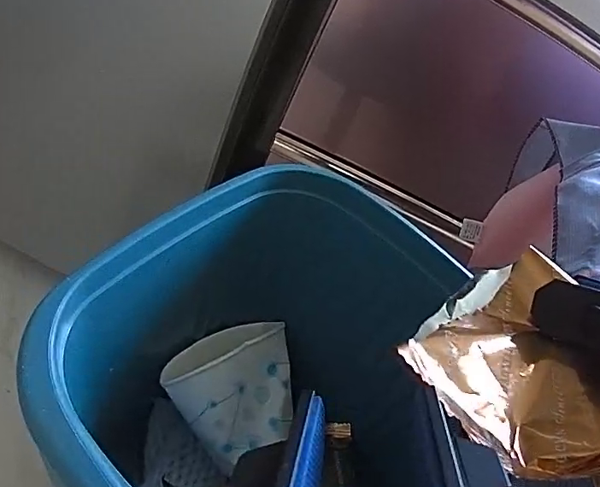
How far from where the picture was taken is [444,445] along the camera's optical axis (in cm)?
9.1

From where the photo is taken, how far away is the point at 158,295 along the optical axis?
0.796 feet

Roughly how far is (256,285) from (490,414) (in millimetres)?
193

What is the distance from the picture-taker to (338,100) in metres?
0.667

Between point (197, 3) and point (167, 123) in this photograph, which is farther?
point (167, 123)

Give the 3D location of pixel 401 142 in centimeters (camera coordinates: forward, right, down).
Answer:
(67.9, 13.1, -13.5)

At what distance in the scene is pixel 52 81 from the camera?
638 millimetres

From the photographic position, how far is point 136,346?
25.3cm

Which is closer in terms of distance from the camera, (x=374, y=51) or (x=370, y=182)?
(x=374, y=51)

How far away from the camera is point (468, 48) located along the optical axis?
1.885 ft

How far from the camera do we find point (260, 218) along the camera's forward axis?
0.899 ft

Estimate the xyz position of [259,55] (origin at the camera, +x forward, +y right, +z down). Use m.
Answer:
(0.582, -0.051, -0.216)

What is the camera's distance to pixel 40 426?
14.2 cm

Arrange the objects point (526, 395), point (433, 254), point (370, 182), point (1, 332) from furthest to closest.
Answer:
point (1, 332) > point (370, 182) > point (433, 254) > point (526, 395)

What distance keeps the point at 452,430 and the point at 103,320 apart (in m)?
0.159

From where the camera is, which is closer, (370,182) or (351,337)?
(351,337)

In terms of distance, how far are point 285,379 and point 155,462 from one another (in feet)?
0.332

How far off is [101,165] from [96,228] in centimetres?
12.8

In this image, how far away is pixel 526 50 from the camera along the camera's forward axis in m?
0.553

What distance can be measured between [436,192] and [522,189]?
24.5 cm

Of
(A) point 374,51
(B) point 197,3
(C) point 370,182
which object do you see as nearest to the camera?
(B) point 197,3

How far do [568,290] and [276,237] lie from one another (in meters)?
0.169

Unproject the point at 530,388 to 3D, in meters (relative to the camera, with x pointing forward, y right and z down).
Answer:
(0.142, 0.068, 0.043)
